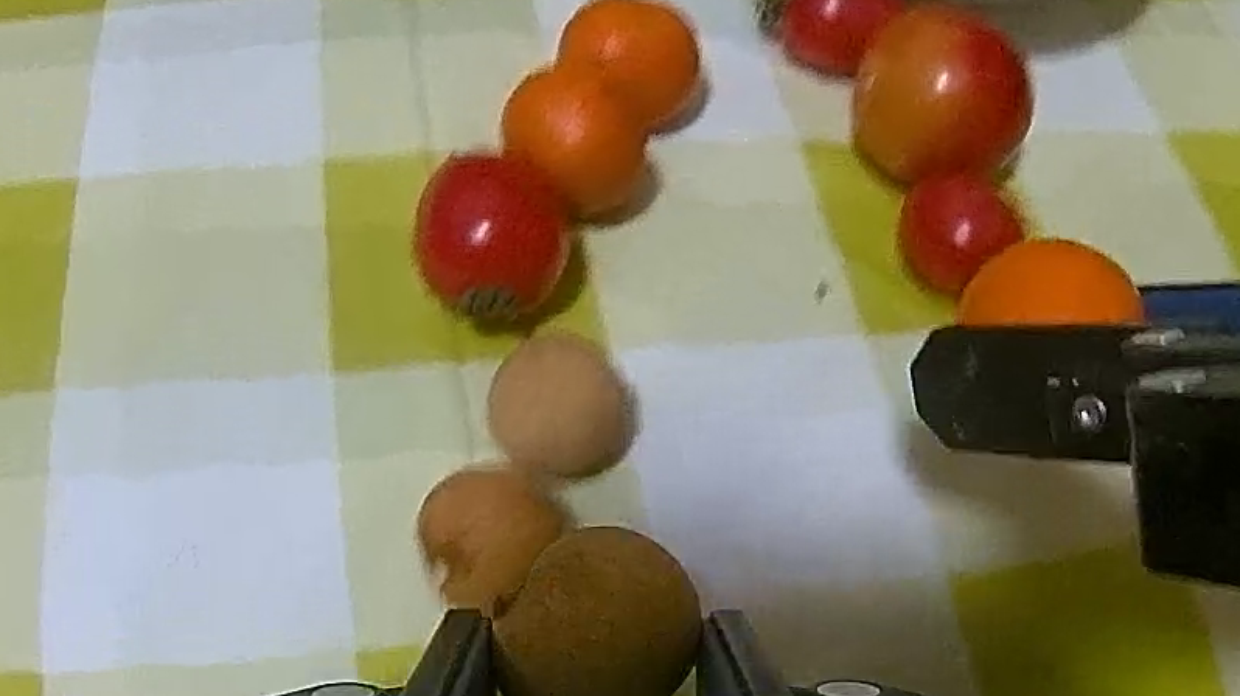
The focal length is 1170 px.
(1) If an ultrasonic sensor beside the lens pinged both, which echo would return last: the orange tomato @ (567, 120) or the brown fruit @ (602, 631)?
(A) the orange tomato
(B) the brown fruit
Solution: (A)
(2) With only the camera's flash lighting them and equally reflective surfaces, which should I tell someone will look dimmer, the brown fruit @ (602, 631) or the red tomato @ (490, 218)?
(A) the brown fruit
(B) the red tomato
Solution: (B)
